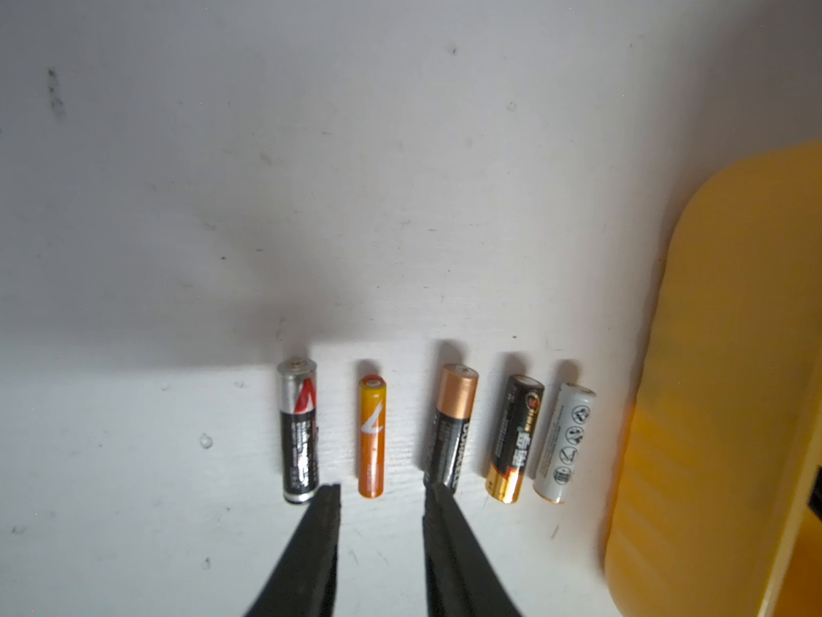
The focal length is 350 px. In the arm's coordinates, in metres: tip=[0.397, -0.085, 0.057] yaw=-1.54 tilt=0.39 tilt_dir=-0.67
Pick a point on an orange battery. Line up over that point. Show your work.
Orange battery: pixel (371, 384)
Where the gripper would land: (361, 431)
Offset right in the image ≈ 0.003 m
Offset up in the image ≈ 0.016 m
Image right, in the arm's axes = (cos(yaw), sin(yaw)) = (cos(-1.54), sin(-1.54)) = (0.031, -1.000)
Image up, in the arm's axes = (-sin(yaw), cos(yaw)) = (1.000, 0.031)
Move = offset right × image right + offset up × image up = 0.003 × (0.031, -1.000) + 0.016 × (1.000, 0.031) = (0.016, -0.003) m
Target = tip + move = (0.397, -0.085) + (0.016, -0.003) = (0.413, -0.088) m
Distance to move = √(0.016² + (-0.003)²) = 0.016 m
Lined up to begin with (within 0.02 m)? 0.016 < 0.02, so yes
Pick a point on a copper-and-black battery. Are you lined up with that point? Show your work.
Copper-and-black battery: pixel (525, 391)
Where the gripper would land: (361, 431)
Offset right in the image ≈ 0.065 m
Offset up in the image ≈ 0.009 m
Image right, in the arm's axes = (cos(yaw), sin(yaw)) = (cos(-1.54), sin(-1.54)) = (0.031, -1.000)
Image up, in the arm's axes = (-sin(yaw), cos(yaw)) = (1.000, 0.031)
Move = offset right × image right + offset up × image up = 0.065 × (0.031, -1.000) + 0.009 × (1.000, 0.031) = (0.011, -0.065) m
Target = tip + move = (0.397, -0.085) + (0.011, -0.065) = (0.408, -0.150) m
Distance to move = √(0.011² + (-0.065)²) = 0.066 m
Lined up (within 0.02 m)? 0.066 ≥ 0.02, so no
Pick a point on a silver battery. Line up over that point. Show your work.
Silver battery: pixel (573, 405)
Where the gripper would land: (361, 431)
Offset right in the image ≈ 0.090 m
Offset up in the image ≈ 0.000 m
Image right, in the arm's axes = (cos(yaw), sin(yaw)) = (cos(-1.54), sin(-1.54)) = (0.031, -1.000)
Image up, in the arm's axes = (-sin(yaw), cos(yaw)) = (1.000, 0.031)
Move = offset right × image right + offset up × image up = 0.090 × (0.031, -1.000) + 0.000 × (1.000, 0.031) = (0.003, -0.090) m
Target = tip + move = (0.397, -0.085) + (0.003, -0.090) = (0.400, -0.175) m
Distance to move = √(0.003² + (-0.090)²) = 0.090 m
Lined up to begin with (within 0.02 m)? 0.090 ≥ 0.02, so no
